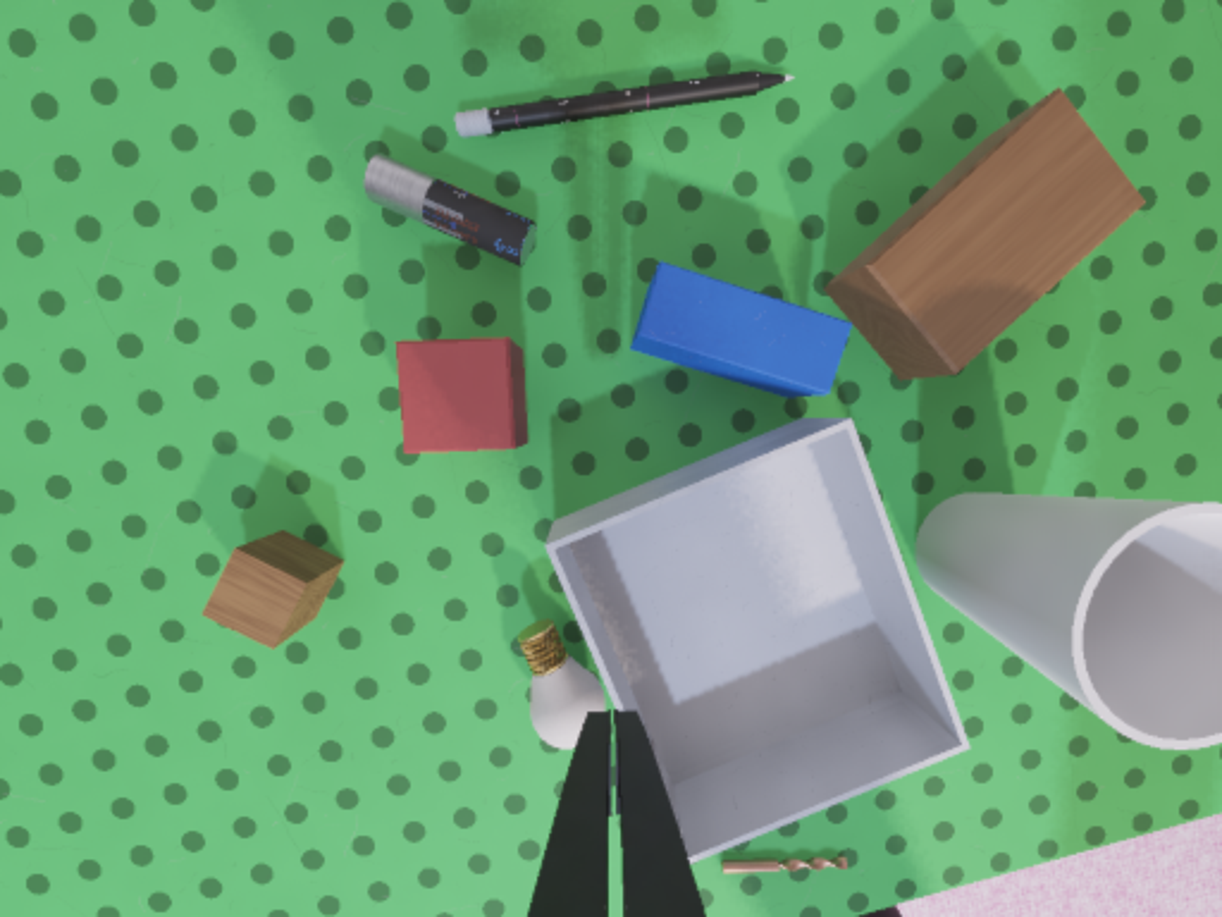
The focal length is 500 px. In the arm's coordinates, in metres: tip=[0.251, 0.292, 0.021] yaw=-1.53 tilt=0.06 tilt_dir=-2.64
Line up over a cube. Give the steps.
Cube: at (461, 395)
Spot straight below the gripper: (604, 600)
Offset right in the image ≈ -0.050 m
Offset up in the image ≈ 0.091 m
Image right, in the arm's axes = (cos(yaw), sin(yaw)) = (cos(-1.53), sin(-1.53)) = (0.041, -0.999)
Image up, in the arm's axes = (-sin(yaw), cos(yaw)) = (0.999, 0.041)
Move = offset right * image right + offset up * image up = -0.050 * (0.041, -0.999) + 0.091 * (0.999, 0.041) = (0.089, 0.054) m
Target = tip + move = (0.251, 0.292) + (0.089, 0.054) = (0.340, 0.346) m
Length of the move = sqrt(0.089^2 + 0.054^2) = 0.104 m
Lined up already (within 0.02 m)? 0.104 >= 0.02, so no
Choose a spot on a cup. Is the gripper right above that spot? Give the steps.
Cup: at (1132, 612)
Spot straight below the gripper: (604, 600)
Offset right in the image ≈ 0.195 m
Offset up in the image ≈ 0.006 m, after correcting for the viewing angle (in raw pixels, the point is below the landing spot)
Image right, in the arm's axes = (cos(yaw), sin(yaw)) = (cos(-1.53), sin(-1.53)) = (0.041, -0.999)
Image up, in the arm's axes = (-sin(yaw), cos(yaw)) = (0.999, 0.041)
Move = offset right * image right + offset up * image up = 0.195 * (0.041, -0.999) + 0.006 * (0.999, 0.041) = (0.014, -0.195) m
Target = tip + move = (0.251, 0.292) + (0.014, -0.195) = (0.265, 0.097) m
Length of the move = sqrt(0.014^2 + (-0.195)^2) = 0.196 m
Lined up (within 0.02 m)? 0.196 >= 0.02, so no
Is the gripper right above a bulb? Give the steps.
Bulb: at (557, 686)
Spot straight below the gripper: (604, 600)
Offset right in the image ≈ -0.021 m
Offset up in the image ≈ -0.026 m
Image right, in the arm's axes = (cos(yaw), sin(yaw)) = (cos(-1.53), sin(-1.53)) = (0.041, -0.999)
Image up, in the arm's axes = (-sin(yaw), cos(yaw)) = (0.999, 0.041)
Move = offset right * image right + offset up * image up = -0.021 * (0.041, -0.999) + (-0.026) * (0.999, 0.041) = (-0.027, 0.020) m
Target = tip + move = (0.251, 0.292) + (-0.027, 0.020) = (0.224, 0.312) m
Length of the move = sqrt((-0.027)^2 + 0.020^2) = 0.034 m
Lined up (within 0.02 m)? 0.034 >= 0.02, so no
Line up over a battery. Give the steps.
Battery: at (449, 208)
Spot straight below the gripper: (604, 600)
Offset right in the image ≈ -0.056 m
Offset up in the image ≈ 0.163 m
Image right, in the arm's axes = (cos(yaw), sin(yaw)) = (cos(-1.53), sin(-1.53)) = (0.041, -0.999)
Image up, in the arm's axes = (-sin(yaw), cos(yaw)) = (0.999, 0.041)
Move = offset right * image right + offset up * image up = -0.056 * (0.041, -0.999) + 0.163 * (0.999, 0.041) = (0.161, 0.063) m
Target = tip + move = (0.251, 0.292) + (0.161, 0.063) = (0.412, 0.355) m
Length of the move = sqrt(0.161^2 + 0.063^2) = 0.173 m
Lined up already (within 0.02 m)? 0.173 >= 0.02, so no
